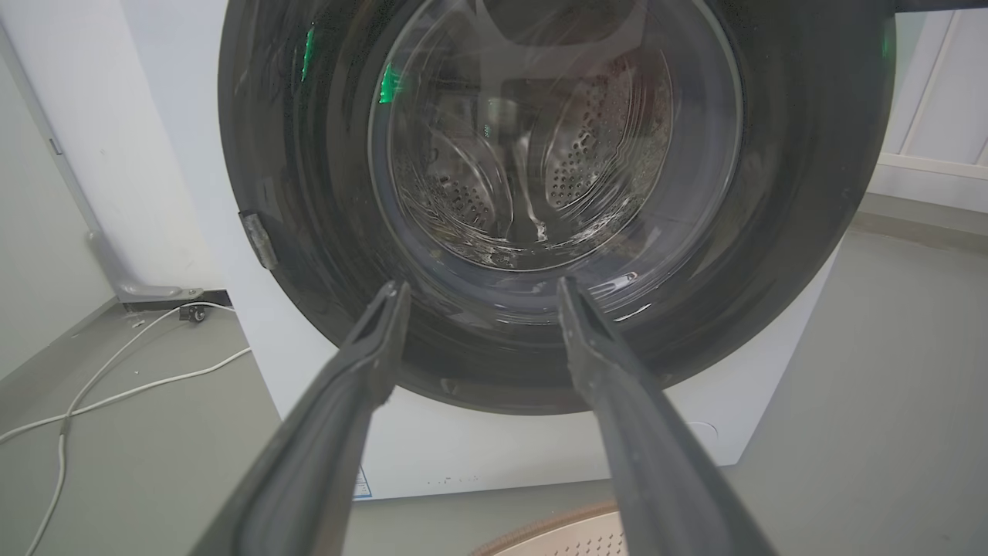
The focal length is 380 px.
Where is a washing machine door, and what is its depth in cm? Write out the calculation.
Position in the image: (803, 193)
Endpoints: (239, 207), (857, 207)
Size in pixels = 857 - 239 = 618 px
True size ≈ 49.3 cm
Depth = focal length · true size / size in pixels = 380 · 49.3 / 618 = 30.3 cm
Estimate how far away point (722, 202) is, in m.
0.336
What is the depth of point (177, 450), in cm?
65.1
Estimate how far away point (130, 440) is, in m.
0.668
